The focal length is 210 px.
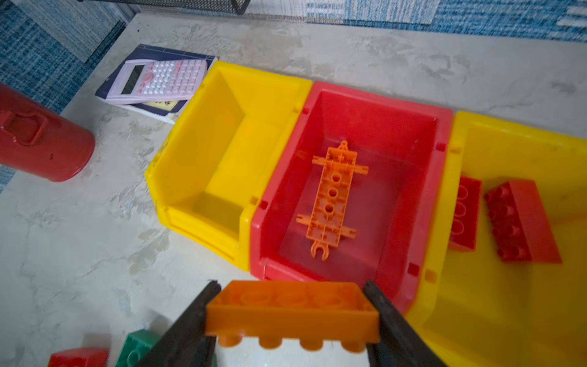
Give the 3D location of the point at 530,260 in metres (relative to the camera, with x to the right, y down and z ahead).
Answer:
(0.186, 0.058, 0.159)

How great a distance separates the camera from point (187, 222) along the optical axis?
0.214 m

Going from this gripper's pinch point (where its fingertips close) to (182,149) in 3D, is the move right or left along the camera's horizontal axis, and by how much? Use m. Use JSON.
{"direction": "left", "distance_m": 0.113}

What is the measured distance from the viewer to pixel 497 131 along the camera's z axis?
0.503 ft

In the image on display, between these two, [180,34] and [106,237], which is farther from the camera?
[180,34]

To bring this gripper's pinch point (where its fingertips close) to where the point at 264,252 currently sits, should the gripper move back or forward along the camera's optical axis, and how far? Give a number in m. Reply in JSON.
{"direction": "forward", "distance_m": 0.088}

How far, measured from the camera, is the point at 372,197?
8.72 inches

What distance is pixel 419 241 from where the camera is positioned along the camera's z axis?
0.449 feet

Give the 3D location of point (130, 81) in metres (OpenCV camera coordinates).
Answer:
(-0.258, -0.151, 0.333)

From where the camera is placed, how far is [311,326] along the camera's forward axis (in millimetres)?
73

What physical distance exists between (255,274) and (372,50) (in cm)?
31.9

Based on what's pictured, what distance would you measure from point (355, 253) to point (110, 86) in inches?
18.02

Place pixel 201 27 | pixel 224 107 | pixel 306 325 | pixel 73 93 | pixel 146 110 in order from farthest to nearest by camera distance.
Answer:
pixel 73 93
pixel 201 27
pixel 146 110
pixel 224 107
pixel 306 325

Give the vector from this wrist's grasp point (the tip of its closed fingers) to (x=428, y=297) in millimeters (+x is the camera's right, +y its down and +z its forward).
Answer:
(85, 16, 31)

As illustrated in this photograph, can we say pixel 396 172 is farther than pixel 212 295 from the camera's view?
Yes

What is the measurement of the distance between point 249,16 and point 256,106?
0.242 meters

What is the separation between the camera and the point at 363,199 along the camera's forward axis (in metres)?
0.223

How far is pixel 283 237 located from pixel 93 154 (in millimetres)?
342

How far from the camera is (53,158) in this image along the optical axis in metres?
0.293

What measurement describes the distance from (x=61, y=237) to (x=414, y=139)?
0.460 m

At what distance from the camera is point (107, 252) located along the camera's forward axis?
0.267 metres

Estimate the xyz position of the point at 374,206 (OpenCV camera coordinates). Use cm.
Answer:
(8.9, 2.5, 21.8)

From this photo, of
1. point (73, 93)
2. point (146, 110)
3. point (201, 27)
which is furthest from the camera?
point (73, 93)

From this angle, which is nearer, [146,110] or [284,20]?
[146,110]

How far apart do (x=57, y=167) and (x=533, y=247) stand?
55.4 cm

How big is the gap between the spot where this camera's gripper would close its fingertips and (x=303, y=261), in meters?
0.121

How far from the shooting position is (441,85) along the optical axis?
26.1 centimetres
